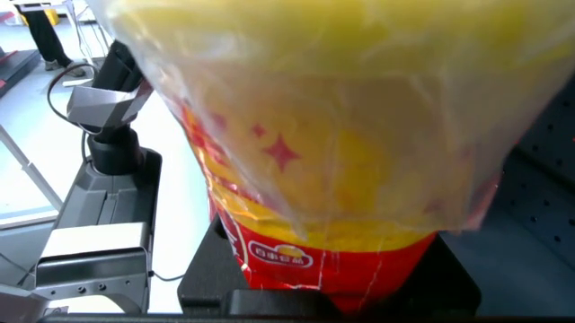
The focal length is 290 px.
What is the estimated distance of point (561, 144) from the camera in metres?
0.282

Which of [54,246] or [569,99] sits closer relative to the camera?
[569,99]

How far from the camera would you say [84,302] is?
1.274 feet

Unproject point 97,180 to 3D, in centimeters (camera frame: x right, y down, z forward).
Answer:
(-34.1, 3.5, 52.7)

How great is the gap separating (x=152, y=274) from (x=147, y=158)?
0.780 feet

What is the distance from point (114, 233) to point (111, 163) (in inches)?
5.34

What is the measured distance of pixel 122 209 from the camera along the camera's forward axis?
0.496m

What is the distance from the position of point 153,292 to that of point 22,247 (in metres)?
0.817

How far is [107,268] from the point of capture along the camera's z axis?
0.433 metres

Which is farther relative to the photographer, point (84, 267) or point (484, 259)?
point (84, 267)

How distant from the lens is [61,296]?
1.314 ft

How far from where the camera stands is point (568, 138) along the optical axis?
27.6 cm

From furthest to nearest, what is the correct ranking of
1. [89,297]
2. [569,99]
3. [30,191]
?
[30,191] > [89,297] > [569,99]

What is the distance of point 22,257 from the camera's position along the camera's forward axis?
91.2 centimetres

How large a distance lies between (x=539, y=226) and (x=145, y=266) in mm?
506

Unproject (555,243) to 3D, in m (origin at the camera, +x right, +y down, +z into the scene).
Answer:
(0.263, 0.080, 0.282)

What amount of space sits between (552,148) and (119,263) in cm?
56.4

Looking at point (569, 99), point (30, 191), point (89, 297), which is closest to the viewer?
point (569, 99)

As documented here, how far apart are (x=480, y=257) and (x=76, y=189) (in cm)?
60.6

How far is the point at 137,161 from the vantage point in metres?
0.559

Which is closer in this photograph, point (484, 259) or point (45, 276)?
point (484, 259)

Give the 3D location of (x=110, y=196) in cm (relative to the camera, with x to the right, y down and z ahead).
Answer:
(-30.8, 6.3, 51.4)

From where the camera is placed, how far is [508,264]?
0.903ft
